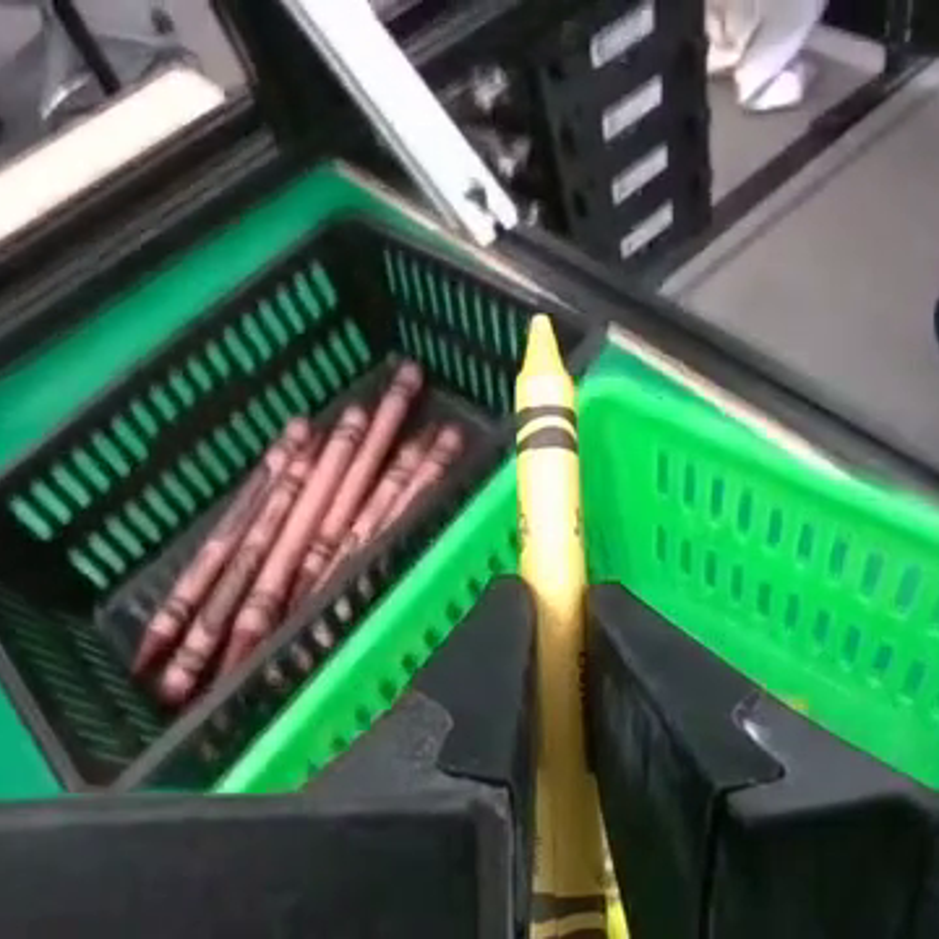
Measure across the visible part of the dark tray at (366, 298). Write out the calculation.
True size ≈ 15.8 cm
Edge pixels: (11, 699), (530, 296)
Size in the image = √((530 - 11)² + (699 - 296)²) = 657 px
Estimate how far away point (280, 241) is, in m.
0.360
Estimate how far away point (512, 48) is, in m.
0.400
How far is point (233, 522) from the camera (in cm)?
25.4
